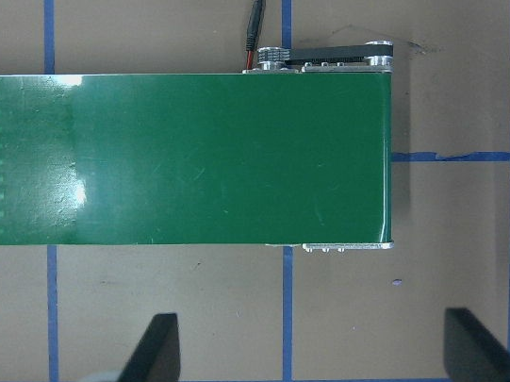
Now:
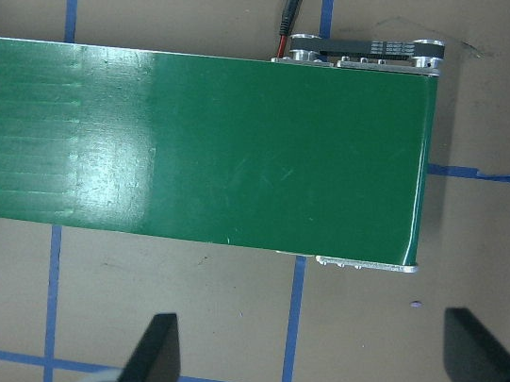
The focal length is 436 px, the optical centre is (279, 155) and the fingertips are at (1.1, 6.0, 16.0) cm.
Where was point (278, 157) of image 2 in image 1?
[252, 157]
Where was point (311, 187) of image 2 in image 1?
[286, 181]
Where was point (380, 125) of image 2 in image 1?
[345, 120]
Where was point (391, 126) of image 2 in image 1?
[355, 120]
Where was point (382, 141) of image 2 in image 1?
[348, 134]
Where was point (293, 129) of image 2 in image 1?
[267, 131]
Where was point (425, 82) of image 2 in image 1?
[380, 78]
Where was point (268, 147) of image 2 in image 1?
[243, 150]
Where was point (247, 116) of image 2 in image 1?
[223, 124]
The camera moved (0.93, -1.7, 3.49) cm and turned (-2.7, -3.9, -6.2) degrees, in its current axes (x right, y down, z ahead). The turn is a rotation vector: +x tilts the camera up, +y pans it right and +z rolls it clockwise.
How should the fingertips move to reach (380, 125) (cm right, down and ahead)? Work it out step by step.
Same point in image 1: (345, 120)
Lens distortion: small
Corrected for the turn = (345, 120) rotated by (2.7, 3.9, 6.2) degrees = (381, 108)
Parallax in y = 108 - 125 = -17 px
Pixels from centre = 108 - 155 = -47 px
Depth = (focal length × move down - pixels from centre × move ahead) / parallax = (436 × (-1.7) - (-47) × 3.49) / (-17) = (-741.2 - (-164.03)) / (-17) = -577.17 / (-17) = 34.0 cm
Right of the camera = (x - centre x) × depth / focal length = (380 - 279) × 34.0 / 436 = 7.9 cm
Down from the camera = (y - centre y) × depth / focal length = (125 - 155) × 34.0 / 436 = -2.3 cm
Offset = (right, down, depth) - fingertips = (7.9, -2.3, 34.0) - (1.1, 6.0, 16.0) = (6.8, -8.3, 18.0) cm
Between the fingers? no
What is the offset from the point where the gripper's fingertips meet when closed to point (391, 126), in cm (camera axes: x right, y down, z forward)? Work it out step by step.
Same point in image 1: (355, 120)
Lens distortion: small
Corrected for the turn = (355, 120) rotated by (2.7, 3.9, 6.2) degrees = (391, 109)
Parallax in y = 109 - 126 = -17 px
Pixels from centre = 109 - 155 = -46 px
Depth = (focal length × move down - pixels from centre × move ahead) / parallax = (436 × (-1.7) - (-46) × 3.49) / (-17) = (-741.2 - (-160.54)) / (-17) = -580.66 / (-17) = 34.2 cm
Right of the camera = (x - centre x) × depth / focal length = (391 - 279) × 34.2 / 436 = 8.8 cm
Down from the camera = (y - centre y) × depth / focal length = (126 - 155) × 34.2 / 436 = -2.3 cm
Offset = (right, down, depth) - fingertips = (8.8, -2.3, 34.2) - (1.1, 6.0, 16.0) = (7.7, -8.3, 18.2) cm
Between the fingers? no
